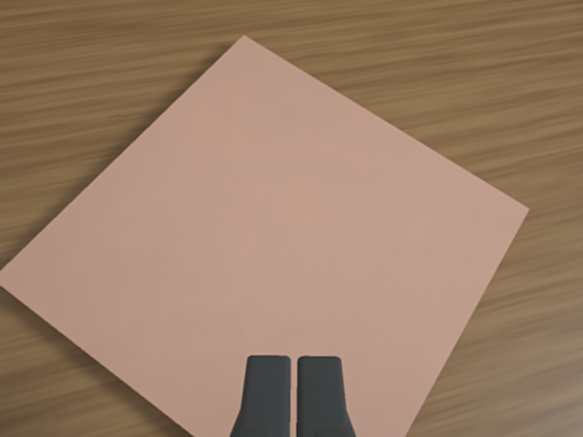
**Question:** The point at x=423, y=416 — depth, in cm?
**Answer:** About 13.9 centimetres.

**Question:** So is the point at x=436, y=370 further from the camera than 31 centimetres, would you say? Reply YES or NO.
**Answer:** NO.

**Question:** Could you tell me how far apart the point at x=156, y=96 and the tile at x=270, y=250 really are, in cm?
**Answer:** About 6.5 centimetres.

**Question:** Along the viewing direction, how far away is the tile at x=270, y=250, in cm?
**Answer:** About 14.8 centimetres.

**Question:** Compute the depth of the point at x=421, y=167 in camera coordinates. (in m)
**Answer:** About 0.164 metres.

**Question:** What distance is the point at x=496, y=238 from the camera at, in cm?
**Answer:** About 15.6 centimetres.

